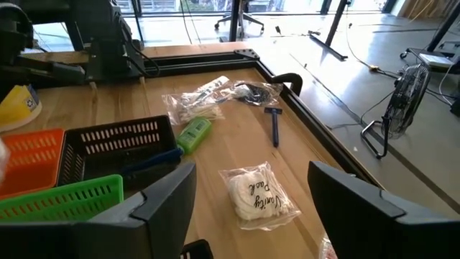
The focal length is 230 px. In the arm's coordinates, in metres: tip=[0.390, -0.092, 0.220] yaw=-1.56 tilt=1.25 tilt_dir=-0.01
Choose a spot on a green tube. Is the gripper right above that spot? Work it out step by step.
Green tube: at (192, 134)
Going straight down, the gripper lands: below the picture
Error right in the picture ~ -0.073 m
Error up in the picture ~ 0.241 m
Picture right, in the arm's axes = (cos(yaw), sin(yaw)) = (cos(-1.56), sin(-1.56)) = (0.011, -1.000)
Picture up, in the arm's axes = (-sin(yaw), cos(yaw)) = (1.000, 0.011)
Move = error right * picture right + error up * picture up = -0.073 * (0.011, -1.000) + 0.241 * (1.000, 0.011) = (0.240, 0.076) m
Goal = tip + move = (0.390, -0.092) + (0.240, 0.076) = (0.630, -0.016) m
Distance to move = sqrt(0.240**2 + 0.076**2) = 0.252 m
Lined up (within 0.02 m)? 0.252 >= 0.02, so no
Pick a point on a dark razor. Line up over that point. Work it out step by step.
Dark razor: at (274, 124)
Going straight down, the gripper lands: below the picture
Error right in the picture ~ 0.084 m
Error up in the picture ~ 0.301 m
Picture right, in the arm's axes = (cos(yaw), sin(yaw)) = (cos(-1.56), sin(-1.56)) = (0.011, -1.000)
Picture up, in the arm's axes = (-sin(yaw), cos(yaw)) = (1.000, 0.011)
Move = error right * picture right + error up * picture up = 0.084 * (0.011, -1.000) + 0.301 * (1.000, 0.011) = (0.302, -0.081) m
Goal = tip + move = (0.390, -0.092) + (0.302, -0.081) = (0.692, -0.173) m
Distance to move = sqrt(0.302**2 + (-0.081)**2) = 0.313 m
Lined up before moving (within 0.02 m)? 0.313 >= 0.02, so no
